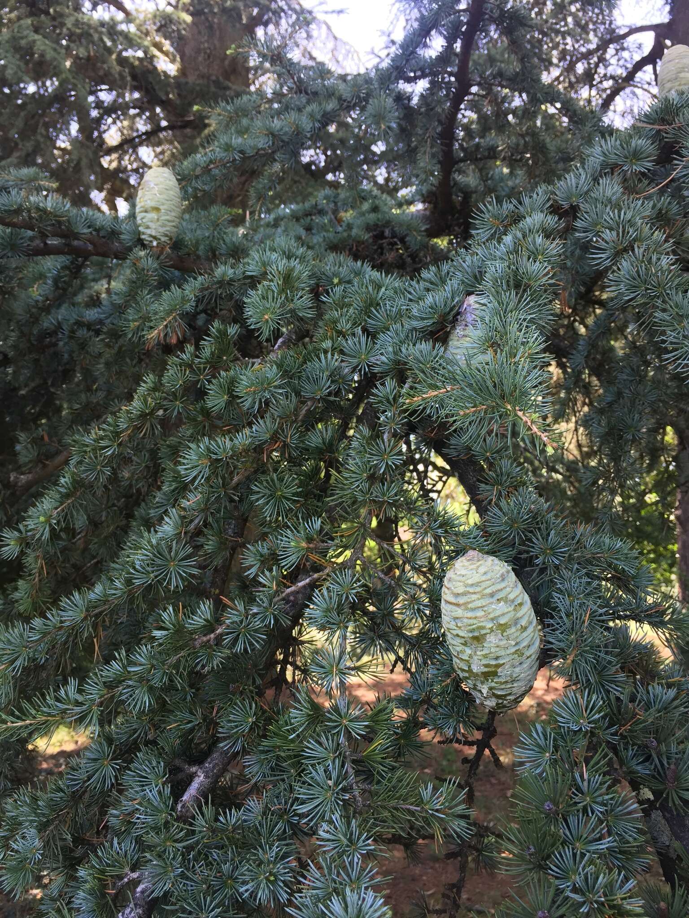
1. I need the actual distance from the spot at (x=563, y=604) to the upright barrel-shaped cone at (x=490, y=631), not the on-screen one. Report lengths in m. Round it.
0.05m
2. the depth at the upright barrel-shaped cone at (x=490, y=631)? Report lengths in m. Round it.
0.40m
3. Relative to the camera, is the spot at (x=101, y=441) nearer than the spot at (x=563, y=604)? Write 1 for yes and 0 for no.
0
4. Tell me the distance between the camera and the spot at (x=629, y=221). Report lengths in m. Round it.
0.50m
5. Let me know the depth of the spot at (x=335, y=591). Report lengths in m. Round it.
0.42m
